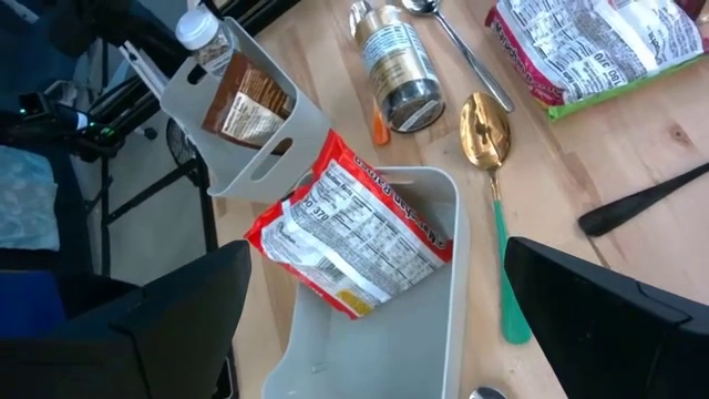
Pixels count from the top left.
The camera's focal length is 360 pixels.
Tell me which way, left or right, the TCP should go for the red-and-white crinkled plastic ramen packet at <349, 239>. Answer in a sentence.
The red-and-white crinkled plastic ramen packet at <349, 239> lies to the gripper's left.
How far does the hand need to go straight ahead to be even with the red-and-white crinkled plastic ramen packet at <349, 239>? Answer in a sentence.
The fingertips would draw level with the red-and-white crinkled plastic ramen packet at <349, 239> after a forward move of 14.9 cm.
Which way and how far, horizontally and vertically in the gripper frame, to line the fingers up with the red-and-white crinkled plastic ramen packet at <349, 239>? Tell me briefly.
Shift 1.3 cm to the left and 7.0 cm down.
